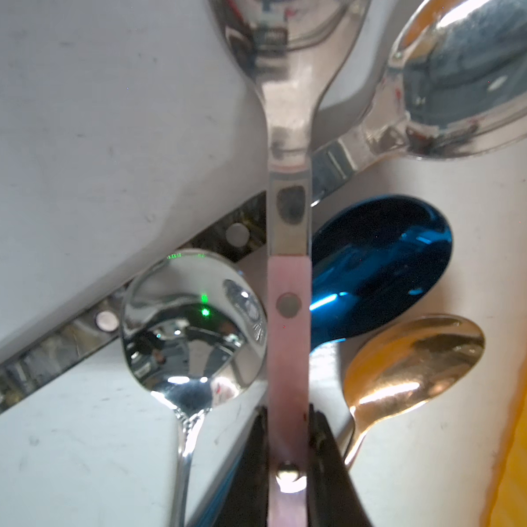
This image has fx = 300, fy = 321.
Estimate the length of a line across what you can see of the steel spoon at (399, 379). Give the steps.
True size ≈ 2.7 cm
Opposite edges: (368, 341), (420, 405)
Apparent size = √((420 - 368)² + (405 - 341)²) = 82 px
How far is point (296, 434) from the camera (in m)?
0.078
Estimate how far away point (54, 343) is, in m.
0.089
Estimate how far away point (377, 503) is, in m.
0.133
